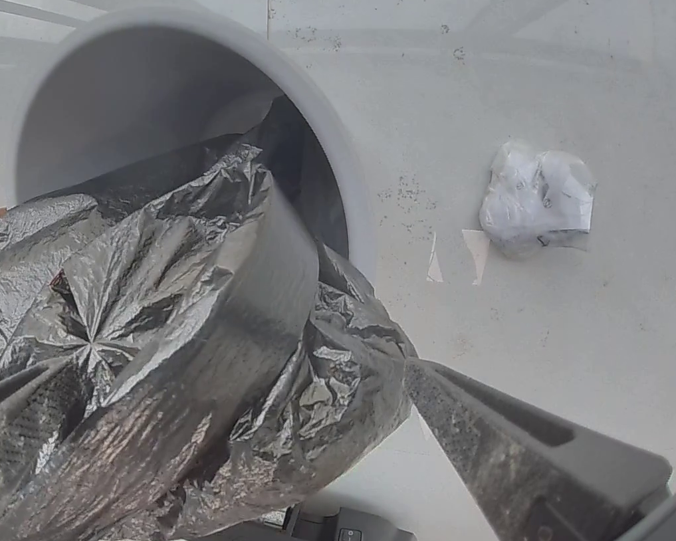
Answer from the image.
Q: Please determine how far apart the surface at (x=491, y=364) and the surface at (x=485, y=250) are.
Options: 5.9in | 2.0in | 3.4in
A: 5.9in
Q: So how far away from us is the surface at (x=74, y=141) in this picture?
Options: 6.4in | 4.2in
A: 6.4in
Q: I want the depth gap: how far behind the surface at (x=62, y=179) is the surface at (x=485, y=250)?
Options: 14.1in | 8.3in
A: 8.3in
Q: The surface at (x=0, y=131) is how far from the camera?
Options: 14.6in | 9.3in
A: 14.6in
Q: Depth of the surface at (x=391, y=196) from the viewer?
Options: 14.3in | 7.1in | 28.8in | 3.5in
A: 14.3in
Q: What's the camera's distance to the surface at (x=363, y=144)?
Options: 5.2in | 8.4in | 21.8in | 13.5in
A: 13.5in
Q: What depth does the camera see the surface at (x=491, y=364) at?
Options: 10.4in | 17.1in | 28.2in
A: 17.1in
Q: Calculate the distance from the surface at (x=62, y=179) to the surface at (x=391, y=196).
Options: 25.9in | 2.5in | 5.5in | 11.9in
A: 11.9in
